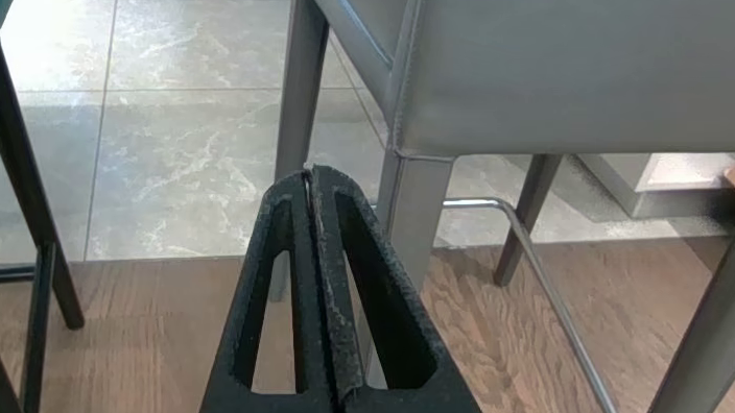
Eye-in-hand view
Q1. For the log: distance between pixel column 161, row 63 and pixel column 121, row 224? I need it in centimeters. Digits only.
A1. 66

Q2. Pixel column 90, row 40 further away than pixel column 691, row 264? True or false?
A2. true

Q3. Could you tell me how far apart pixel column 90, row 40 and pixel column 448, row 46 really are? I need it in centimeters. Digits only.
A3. 158

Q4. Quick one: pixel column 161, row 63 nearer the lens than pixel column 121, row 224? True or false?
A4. false

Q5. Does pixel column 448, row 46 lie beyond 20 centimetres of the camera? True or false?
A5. true

